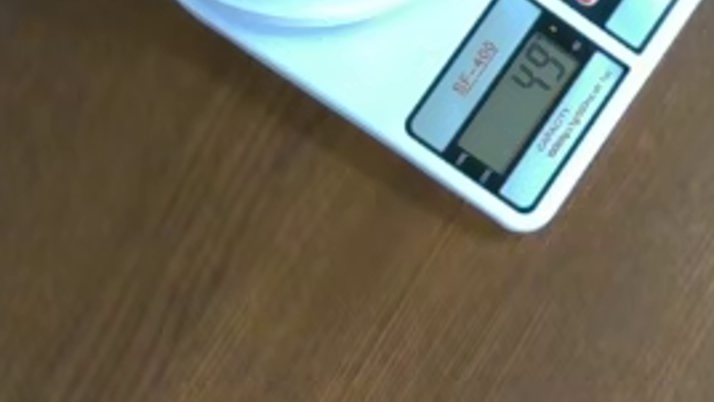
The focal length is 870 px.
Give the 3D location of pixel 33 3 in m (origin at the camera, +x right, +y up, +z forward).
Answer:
(-0.124, 0.077, 0.372)

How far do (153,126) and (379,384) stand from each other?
5.23 inches

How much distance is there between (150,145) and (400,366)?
12.9cm

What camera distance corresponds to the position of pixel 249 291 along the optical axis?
33.5 cm

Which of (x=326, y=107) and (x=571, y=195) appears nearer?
(x=571, y=195)

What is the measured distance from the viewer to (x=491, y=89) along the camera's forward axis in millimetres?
314

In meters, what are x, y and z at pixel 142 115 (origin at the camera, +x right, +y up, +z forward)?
(-0.080, 0.032, 0.356)

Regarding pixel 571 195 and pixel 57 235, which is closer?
pixel 571 195

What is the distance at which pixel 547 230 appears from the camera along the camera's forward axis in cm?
32.0

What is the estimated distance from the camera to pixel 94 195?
1.156ft

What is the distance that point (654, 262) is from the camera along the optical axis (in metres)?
0.311

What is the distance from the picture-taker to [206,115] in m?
0.351

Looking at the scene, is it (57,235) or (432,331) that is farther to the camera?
(57,235)

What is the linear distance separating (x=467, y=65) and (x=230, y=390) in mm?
148

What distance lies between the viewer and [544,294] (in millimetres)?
316

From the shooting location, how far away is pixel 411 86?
0.316 m

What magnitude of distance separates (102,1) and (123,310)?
12.3 cm

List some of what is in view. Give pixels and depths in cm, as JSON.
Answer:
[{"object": "scale", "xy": [558, 51], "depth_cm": 31.4}]
